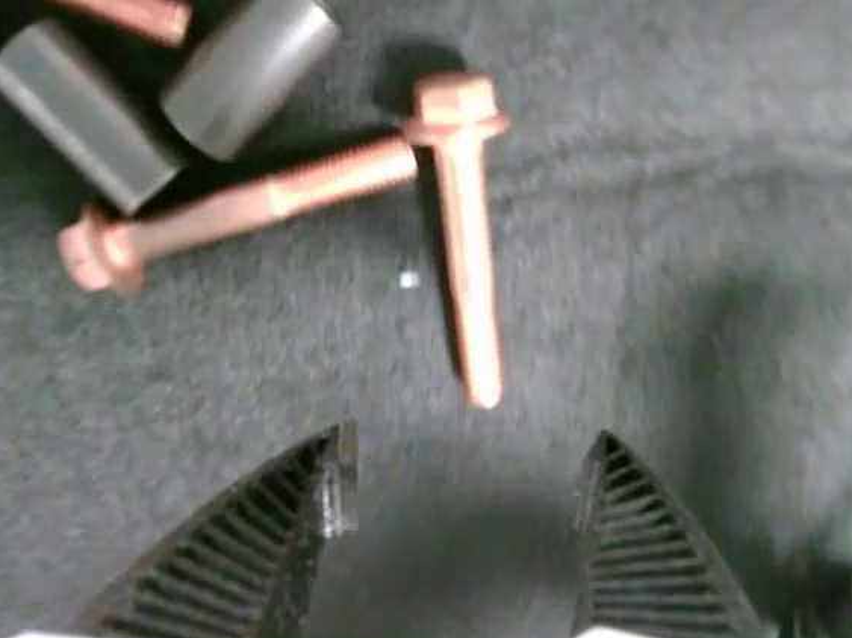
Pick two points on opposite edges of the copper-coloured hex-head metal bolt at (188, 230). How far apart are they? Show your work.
Real size: about 7.6 cm
Endpoints: (63, 260), (415, 177)
Size in the image = sqrt((415 - 63)^2 + (260 - 177)^2) = 362 px
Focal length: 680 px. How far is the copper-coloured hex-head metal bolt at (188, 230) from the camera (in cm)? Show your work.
Depth = focal length * real size / size in the image = 680 * 7.6 / 362 = 14.3 cm
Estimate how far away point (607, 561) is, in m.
0.092
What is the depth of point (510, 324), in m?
0.162
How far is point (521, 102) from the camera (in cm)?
13.9
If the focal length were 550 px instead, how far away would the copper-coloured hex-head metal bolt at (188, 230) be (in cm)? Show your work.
Depth = focal length * real size / size in the image = 550 * 7.6 / 362 = 11.5 cm
